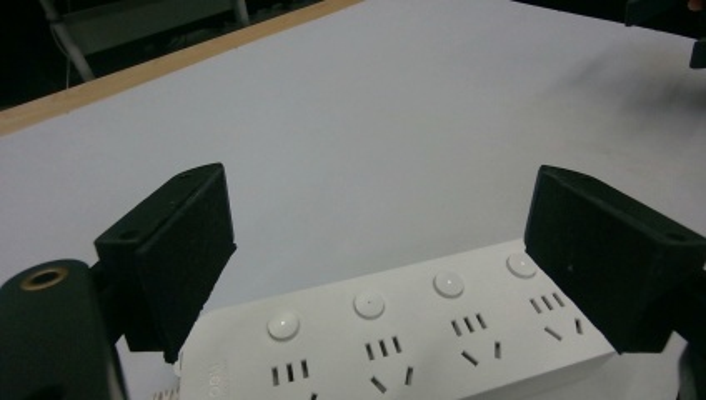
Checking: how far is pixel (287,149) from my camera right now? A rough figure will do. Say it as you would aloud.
Three hundred twenty-one millimetres.
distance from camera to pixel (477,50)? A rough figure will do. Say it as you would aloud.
Four hundred fifty-five millimetres.
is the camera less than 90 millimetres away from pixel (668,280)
Yes.
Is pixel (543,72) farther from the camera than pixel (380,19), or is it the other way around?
Pixel (380,19).
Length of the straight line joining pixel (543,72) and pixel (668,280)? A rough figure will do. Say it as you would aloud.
Four hundred twelve millimetres.
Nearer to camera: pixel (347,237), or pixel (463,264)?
Pixel (463,264).
